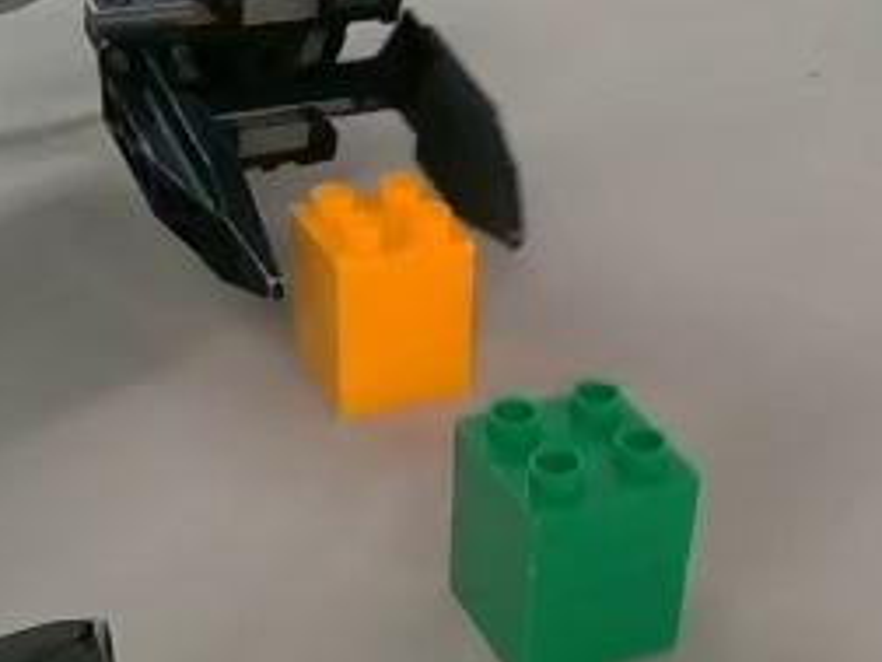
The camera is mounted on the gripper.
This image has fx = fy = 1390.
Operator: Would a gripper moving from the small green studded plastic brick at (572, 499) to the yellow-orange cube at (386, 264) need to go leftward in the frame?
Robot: yes
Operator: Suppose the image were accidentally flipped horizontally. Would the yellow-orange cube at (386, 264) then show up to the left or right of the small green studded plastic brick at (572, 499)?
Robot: right
